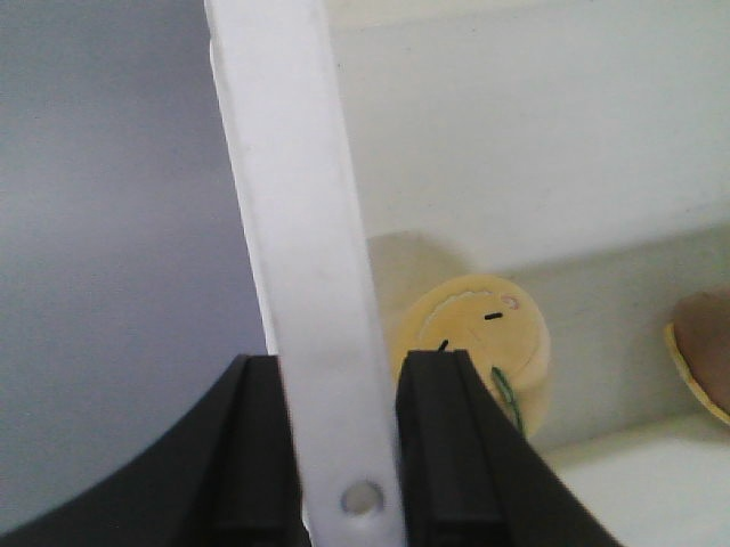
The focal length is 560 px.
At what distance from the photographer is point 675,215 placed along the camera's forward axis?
0.351m

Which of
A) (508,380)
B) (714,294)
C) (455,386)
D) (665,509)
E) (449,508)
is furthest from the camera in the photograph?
(714,294)

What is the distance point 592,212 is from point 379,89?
0.486 ft

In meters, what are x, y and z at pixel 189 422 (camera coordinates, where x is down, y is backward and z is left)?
(0.026, -0.084, 0.024)

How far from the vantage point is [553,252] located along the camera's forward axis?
0.337 m

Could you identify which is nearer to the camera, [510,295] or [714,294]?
[510,295]

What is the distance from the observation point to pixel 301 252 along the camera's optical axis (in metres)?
0.075

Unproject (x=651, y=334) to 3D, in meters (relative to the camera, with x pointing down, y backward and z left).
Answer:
(0.051, -0.340, -0.181)

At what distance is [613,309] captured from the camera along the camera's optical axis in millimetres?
339

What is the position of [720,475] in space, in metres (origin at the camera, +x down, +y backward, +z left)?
(0.122, -0.305, -0.199)

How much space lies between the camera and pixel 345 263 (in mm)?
76

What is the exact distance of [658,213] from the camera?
0.349m

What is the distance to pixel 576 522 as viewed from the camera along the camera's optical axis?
6.6 centimetres

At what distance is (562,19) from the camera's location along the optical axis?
34.1 cm

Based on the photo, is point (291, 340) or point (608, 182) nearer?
point (291, 340)

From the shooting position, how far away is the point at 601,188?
1.125ft

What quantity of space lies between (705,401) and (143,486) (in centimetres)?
32.9

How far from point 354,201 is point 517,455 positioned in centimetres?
4.2

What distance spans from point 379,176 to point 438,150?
38mm

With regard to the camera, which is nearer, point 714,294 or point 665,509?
point 665,509

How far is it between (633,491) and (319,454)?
29.7cm

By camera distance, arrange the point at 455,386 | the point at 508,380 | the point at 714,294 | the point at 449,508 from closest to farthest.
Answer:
the point at 449,508 → the point at 455,386 → the point at 508,380 → the point at 714,294

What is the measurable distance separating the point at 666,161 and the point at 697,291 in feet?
0.268
